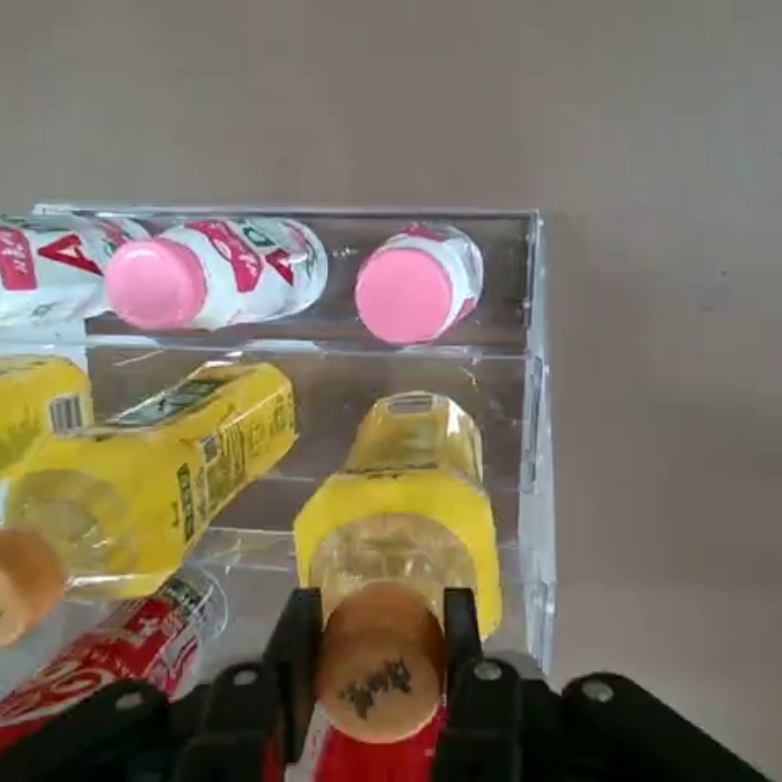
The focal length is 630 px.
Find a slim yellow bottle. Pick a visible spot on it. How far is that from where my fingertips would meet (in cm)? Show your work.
Where the fingertips would meet: pixel (386, 614), depth ≈ 15.6 cm
Slim yellow bottle: pixel (116, 497), depth ≈ 21.8 cm
Forward = object depth - fingertip depth = 21.8 - 15.6 = 6.2 cm
Right of the fingertips ≈ -9.7 cm
Down from the fingertips ≈ -1.8 cm
Straight-line distance = sqrt(forward^2 + right^2 + down^2) = sqrt(6.2^2 + (-9.7)^2 + (-1.8)^2) = 11.7 cm
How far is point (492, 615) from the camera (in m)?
0.19
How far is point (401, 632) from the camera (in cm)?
13.6
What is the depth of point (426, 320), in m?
0.26
